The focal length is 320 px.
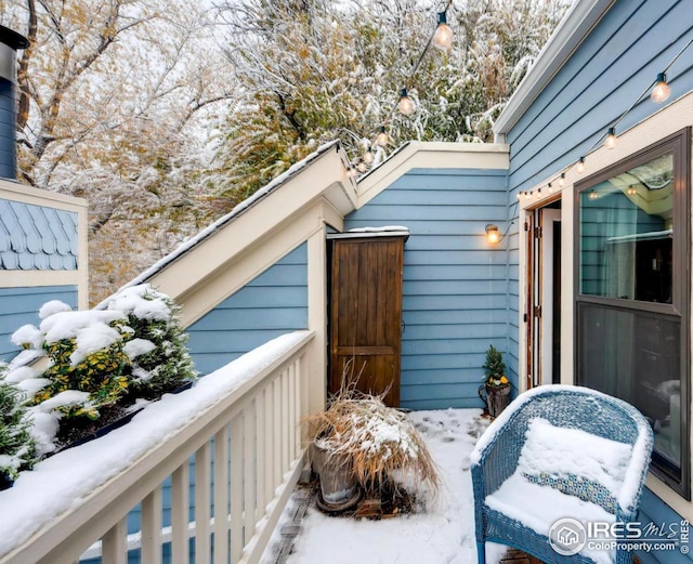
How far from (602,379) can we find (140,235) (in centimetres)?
756

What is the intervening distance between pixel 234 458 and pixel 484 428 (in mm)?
2560

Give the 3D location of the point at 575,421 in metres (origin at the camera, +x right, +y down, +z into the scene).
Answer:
(1.18, 0.72, 1.63)

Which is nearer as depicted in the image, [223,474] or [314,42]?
[223,474]

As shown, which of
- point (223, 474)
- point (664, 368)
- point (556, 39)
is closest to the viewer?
point (223, 474)

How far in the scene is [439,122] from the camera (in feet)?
18.0

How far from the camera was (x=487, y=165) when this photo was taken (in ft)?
11.8

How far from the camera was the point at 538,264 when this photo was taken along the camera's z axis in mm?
3047

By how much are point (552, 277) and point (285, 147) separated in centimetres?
469

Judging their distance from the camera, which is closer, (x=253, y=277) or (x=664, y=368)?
(x=664, y=368)

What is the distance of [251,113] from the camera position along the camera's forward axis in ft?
19.2

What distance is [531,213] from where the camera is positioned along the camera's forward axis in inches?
122

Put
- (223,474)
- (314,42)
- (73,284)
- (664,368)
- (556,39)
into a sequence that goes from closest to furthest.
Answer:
(223,474)
(664,368)
(556,39)
(73,284)
(314,42)

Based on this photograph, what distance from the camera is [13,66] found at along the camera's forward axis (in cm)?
307

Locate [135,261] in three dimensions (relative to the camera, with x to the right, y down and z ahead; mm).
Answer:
(-4338, -424, 6559)

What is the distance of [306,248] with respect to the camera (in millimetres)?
2449

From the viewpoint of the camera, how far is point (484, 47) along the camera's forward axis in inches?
210

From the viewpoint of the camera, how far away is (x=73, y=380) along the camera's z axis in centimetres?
74

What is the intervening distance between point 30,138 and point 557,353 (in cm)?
869

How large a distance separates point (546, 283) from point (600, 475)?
1.95m

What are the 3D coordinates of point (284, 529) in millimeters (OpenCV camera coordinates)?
(-344, 1372, 1762)

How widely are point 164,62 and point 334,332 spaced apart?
7.28m

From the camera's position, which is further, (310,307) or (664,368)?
(310,307)
